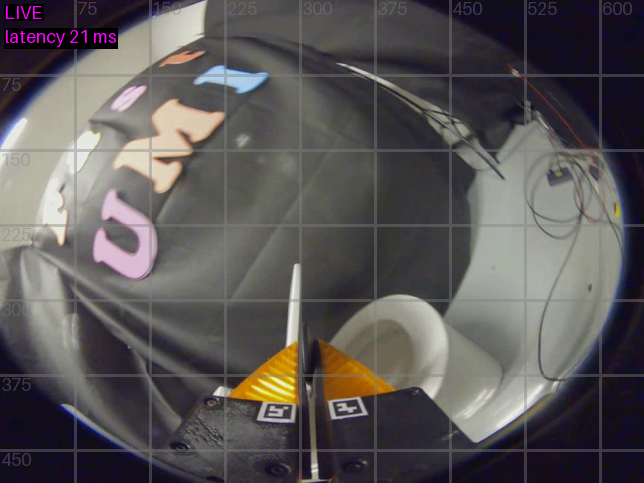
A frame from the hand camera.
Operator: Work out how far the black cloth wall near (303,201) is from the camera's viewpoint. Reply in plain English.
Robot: It's about 599 mm away.
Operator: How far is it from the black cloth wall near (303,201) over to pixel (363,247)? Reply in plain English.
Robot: About 229 mm.
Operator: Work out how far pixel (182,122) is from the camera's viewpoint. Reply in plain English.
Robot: That's 541 mm.
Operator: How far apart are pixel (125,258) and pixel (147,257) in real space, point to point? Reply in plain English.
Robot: Approximately 146 mm.
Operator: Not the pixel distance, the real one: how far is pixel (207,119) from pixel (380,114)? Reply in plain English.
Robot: My estimate is 591 mm.
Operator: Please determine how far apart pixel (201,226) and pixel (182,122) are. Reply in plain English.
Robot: Estimated: 474 mm.
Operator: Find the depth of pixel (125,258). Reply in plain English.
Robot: Close to 575 mm.
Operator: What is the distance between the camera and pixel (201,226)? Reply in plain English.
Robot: 586 mm from the camera.
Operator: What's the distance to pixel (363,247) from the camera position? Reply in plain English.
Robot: The depth is 619 mm.
